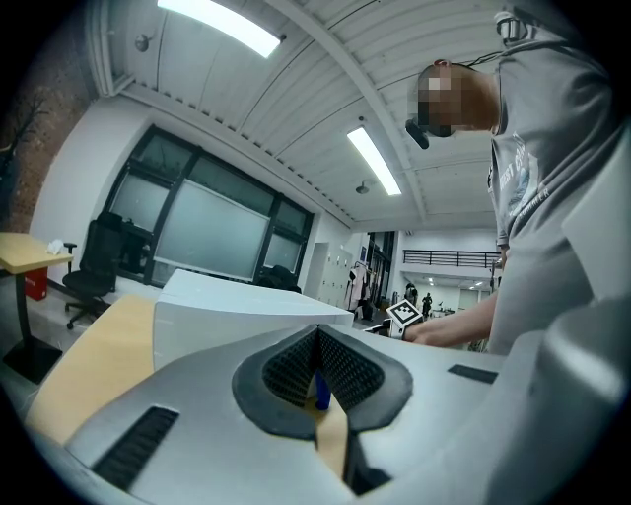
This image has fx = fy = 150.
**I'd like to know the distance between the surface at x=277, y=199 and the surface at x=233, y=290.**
2.97 m.

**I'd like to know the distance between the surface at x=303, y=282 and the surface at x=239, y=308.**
2.98 m.

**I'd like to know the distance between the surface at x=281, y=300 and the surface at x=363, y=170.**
2.53 m.

